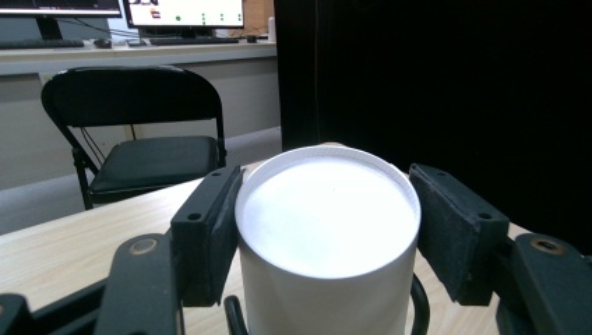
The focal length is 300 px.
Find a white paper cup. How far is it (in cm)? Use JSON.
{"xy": [327, 210], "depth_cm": 8.8}
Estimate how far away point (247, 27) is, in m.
1.933
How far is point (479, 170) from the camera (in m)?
1.065
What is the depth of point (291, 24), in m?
1.314
